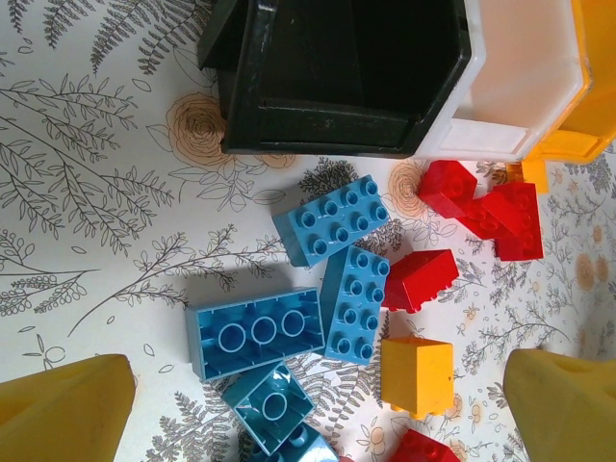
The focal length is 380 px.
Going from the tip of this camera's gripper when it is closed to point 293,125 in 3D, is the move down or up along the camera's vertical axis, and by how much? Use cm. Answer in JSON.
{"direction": "up", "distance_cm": 8.5}

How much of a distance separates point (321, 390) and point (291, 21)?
0.724 feet

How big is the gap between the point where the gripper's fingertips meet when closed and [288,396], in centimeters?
11.2

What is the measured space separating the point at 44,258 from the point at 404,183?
217mm

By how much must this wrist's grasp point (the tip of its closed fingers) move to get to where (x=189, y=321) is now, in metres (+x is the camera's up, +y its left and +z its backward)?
(-0.008, 0.059, -0.081)

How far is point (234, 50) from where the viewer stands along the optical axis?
17.7 cm

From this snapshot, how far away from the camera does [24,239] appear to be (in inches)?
6.03

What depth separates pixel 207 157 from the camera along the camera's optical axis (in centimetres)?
19.6

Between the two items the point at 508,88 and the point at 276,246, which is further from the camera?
the point at 508,88

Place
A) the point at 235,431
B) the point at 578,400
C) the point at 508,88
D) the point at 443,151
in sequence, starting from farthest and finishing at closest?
the point at 508,88
the point at 443,151
the point at 235,431
the point at 578,400

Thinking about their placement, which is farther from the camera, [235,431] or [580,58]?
[580,58]

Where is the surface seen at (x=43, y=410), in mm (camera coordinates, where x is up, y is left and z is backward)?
(-32, 47, -66)

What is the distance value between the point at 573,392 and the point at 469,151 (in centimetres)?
21.3

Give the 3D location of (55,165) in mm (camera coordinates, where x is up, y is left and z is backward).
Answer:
(29, 111, -161)

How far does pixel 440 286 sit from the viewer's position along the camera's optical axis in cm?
23.4

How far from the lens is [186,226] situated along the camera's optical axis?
18.7 cm

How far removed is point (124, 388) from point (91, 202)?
106 millimetres

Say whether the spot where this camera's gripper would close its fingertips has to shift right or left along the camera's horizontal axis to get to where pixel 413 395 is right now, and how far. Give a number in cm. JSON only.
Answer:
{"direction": "right", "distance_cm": 5.7}

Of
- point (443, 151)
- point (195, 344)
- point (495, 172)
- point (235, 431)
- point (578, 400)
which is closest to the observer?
point (578, 400)

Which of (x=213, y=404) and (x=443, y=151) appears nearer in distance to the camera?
(x=213, y=404)

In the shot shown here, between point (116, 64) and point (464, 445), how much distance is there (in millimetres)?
329

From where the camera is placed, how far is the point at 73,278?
16.1 cm

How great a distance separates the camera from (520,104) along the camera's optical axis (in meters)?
0.28

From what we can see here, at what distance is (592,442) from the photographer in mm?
66

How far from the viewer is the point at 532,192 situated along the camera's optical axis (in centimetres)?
31.1

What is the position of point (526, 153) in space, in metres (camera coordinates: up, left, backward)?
(0.060, -0.166, -0.286)

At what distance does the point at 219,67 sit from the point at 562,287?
0.37 meters
